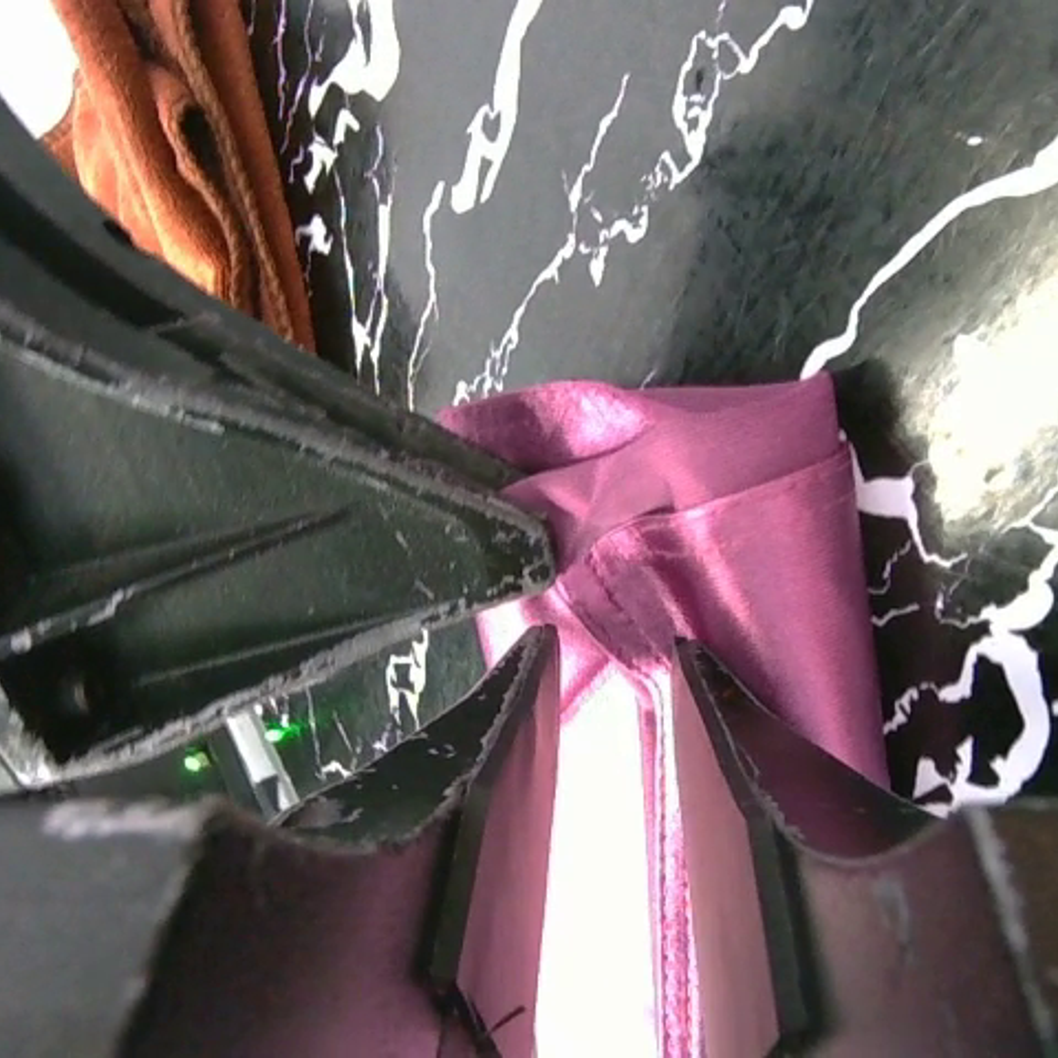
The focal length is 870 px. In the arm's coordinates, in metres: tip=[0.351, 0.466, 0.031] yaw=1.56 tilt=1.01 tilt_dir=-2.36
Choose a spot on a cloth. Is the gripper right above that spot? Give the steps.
Cloth: pixel (164, 137)
Spot straight below the gripper: (613, 648)
Offset right in the image ≈ -0.160 m
Offset up in the image ≈ 0.105 m
Image right, in the arm's axes = (cos(yaw), sin(yaw)) = (cos(1.56), sin(1.56)) = (0.011, 1.000)
Image up, in the arm's axes = (-sin(yaw), cos(yaw)) = (-1.000, 0.011)
Move = offset right × image right + offset up × image up = -0.160 × (0.011, 1.000) + 0.105 × (-1.000, 0.011) = (-0.107, -0.159) m
Goal = tip + move = (0.351, 0.466) + (-0.107, -0.159) = (0.244, 0.307) m
Length of the move = √((-0.107)² + (-0.159)²) = 0.192 m
Lined up (within 0.02 m)? 0.192 ≥ 0.02, so no
